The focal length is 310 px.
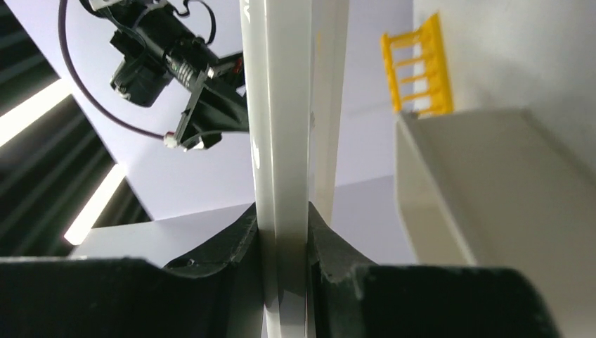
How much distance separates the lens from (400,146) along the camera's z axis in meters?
0.410

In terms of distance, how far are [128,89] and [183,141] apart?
3.95 inches

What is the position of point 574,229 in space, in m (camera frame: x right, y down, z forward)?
(0.229, 0.046, 0.247)

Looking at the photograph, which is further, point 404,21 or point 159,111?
point 159,111

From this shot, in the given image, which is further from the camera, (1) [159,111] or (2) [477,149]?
(1) [159,111]

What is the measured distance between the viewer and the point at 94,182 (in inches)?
123.29

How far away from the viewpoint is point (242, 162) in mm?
963

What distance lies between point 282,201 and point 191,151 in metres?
0.905

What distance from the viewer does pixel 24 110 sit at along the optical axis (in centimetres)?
251.5

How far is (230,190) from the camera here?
1.038 m

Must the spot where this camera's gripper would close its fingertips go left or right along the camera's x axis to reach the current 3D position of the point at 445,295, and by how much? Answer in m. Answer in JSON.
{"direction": "right", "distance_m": 0.021}

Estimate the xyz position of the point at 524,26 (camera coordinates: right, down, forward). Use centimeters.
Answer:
(25.9, -16.6, 34.1)

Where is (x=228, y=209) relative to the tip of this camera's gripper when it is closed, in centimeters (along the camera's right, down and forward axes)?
(-23.2, 11.1, 92.0)

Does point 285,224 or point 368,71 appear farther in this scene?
point 368,71

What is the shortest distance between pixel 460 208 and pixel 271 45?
25.2cm

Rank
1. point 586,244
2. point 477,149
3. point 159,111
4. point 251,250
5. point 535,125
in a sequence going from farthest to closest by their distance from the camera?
1. point 159,111
2. point 535,125
3. point 477,149
4. point 586,244
5. point 251,250

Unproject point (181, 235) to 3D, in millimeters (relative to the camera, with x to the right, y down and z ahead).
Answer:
(-391, 213, 1034)

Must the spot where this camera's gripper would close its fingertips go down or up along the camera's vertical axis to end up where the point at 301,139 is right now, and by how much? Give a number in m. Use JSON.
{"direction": "up", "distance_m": 0.025}

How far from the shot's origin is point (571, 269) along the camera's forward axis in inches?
8.83

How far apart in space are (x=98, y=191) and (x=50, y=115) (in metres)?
0.823

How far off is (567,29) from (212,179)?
910 millimetres

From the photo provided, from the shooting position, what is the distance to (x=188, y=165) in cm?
96.6

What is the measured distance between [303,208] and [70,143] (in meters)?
3.635

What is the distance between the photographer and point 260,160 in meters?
0.084

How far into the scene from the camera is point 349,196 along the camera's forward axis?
3.211 feet

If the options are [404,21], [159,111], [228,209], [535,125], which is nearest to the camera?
[535,125]

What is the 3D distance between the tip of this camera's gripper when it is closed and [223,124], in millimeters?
218
